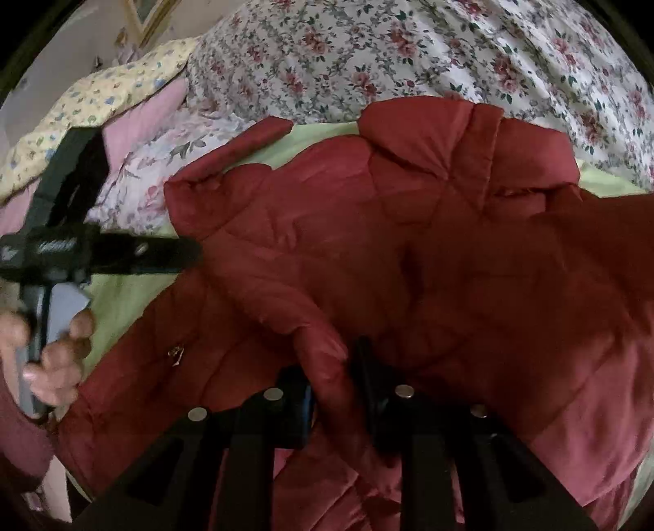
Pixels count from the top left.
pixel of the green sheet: column 123, row 294
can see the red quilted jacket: Yes.
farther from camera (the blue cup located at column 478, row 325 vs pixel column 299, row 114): Not in the image.
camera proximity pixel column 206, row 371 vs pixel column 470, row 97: Pixel column 206, row 371.
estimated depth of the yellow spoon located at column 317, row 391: Yellow spoon not visible.
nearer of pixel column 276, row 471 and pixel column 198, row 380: Pixel column 276, row 471.
